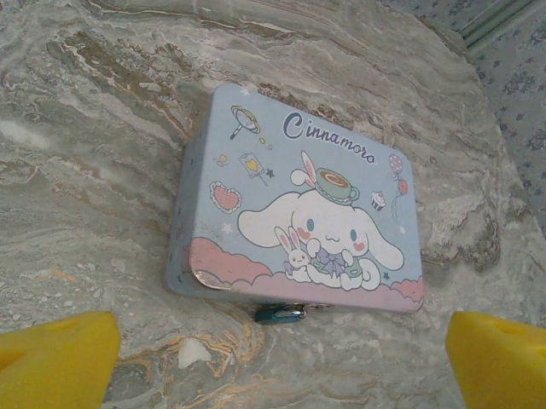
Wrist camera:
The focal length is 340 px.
does the tiny padlock located at column 281, row 314 exceed 48 cm in distance from the camera
Answer:
no
The surface at column 385, row 125 vs the surface at column 125, row 210: how much deeper into the scene is the first? (Unit: cm) Digits only.
Answer:
18.2
Can you tell how far the pale blue cartoon tin located at column 299, row 204 is from the camera? (Unit: cm) Digits only.
Answer:
20.9
Quick one: depth of the surface at column 225, row 331? (Unit: cm) Digits only.
Answer:
23.7
Give me the range from the camera to the surface at column 72, row 336. (Unit: cm) Digits only.
Answer:
7.5
Estimate the depth separation of the surface at column 290, row 310 relative to the surface at column 239, row 260. (Unit: cm) Digits only.
Answer:
4.3
